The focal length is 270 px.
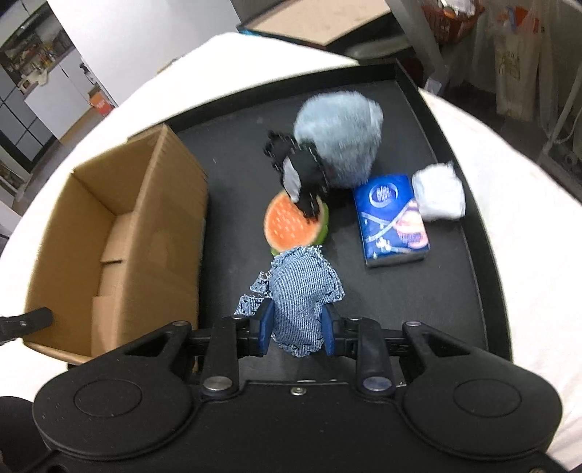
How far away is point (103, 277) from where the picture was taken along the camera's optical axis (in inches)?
10.25

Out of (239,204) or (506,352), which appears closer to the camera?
(506,352)

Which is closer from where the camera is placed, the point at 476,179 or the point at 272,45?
the point at 476,179

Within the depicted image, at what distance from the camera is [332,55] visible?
0.364m

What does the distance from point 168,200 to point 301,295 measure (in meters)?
0.134

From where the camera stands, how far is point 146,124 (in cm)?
43.5

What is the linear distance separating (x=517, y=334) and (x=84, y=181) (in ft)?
1.480

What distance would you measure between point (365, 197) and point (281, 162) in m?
0.075

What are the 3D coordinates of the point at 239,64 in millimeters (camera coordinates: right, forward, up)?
(-112, 435, 337)

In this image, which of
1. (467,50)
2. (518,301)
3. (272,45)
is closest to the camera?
(518,301)

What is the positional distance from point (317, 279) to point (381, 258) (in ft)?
0.278

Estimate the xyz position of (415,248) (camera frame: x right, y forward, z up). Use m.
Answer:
(0.089, 0.193, -0.007)

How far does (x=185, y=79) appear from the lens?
481mm

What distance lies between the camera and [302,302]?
0.130 m

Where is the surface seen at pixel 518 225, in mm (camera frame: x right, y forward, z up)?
(204, 188, 13)

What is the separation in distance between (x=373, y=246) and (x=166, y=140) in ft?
0.619

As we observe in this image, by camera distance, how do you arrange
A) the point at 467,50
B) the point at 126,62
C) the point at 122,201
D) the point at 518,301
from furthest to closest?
the point at 126,62
the point at 467,50
the point at 122,201
the point at 518,301

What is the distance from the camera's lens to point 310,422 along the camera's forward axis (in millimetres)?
45

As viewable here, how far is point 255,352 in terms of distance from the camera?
95 mm

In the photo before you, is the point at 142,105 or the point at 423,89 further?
the point at 423,89

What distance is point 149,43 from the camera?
104.0 cm

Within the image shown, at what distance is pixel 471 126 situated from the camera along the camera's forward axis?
0.796 ft

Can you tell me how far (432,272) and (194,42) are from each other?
171.5cm
